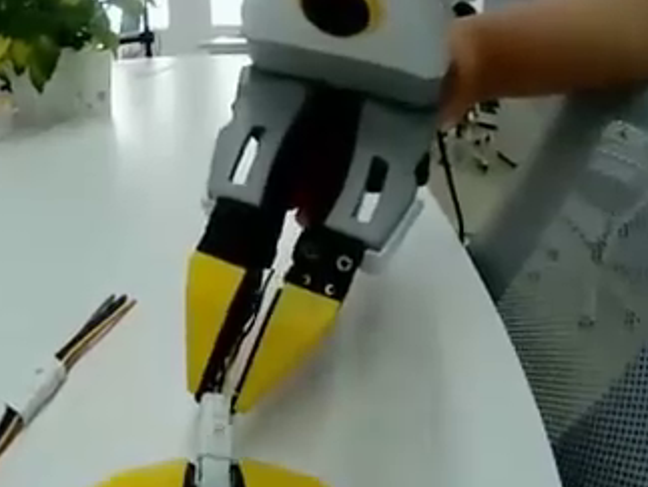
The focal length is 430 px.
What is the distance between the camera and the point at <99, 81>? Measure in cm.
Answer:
Estimated at 58.7 cm.
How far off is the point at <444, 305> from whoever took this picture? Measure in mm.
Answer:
246 mm, roughly.
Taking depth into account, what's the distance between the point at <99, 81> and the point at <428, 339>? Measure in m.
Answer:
The distance is about 0.640 m.
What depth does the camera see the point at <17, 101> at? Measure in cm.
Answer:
It's about 52.1 cm away.
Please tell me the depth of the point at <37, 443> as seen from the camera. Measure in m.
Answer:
That's 0.126 m.
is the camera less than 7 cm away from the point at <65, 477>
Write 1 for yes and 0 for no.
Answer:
0
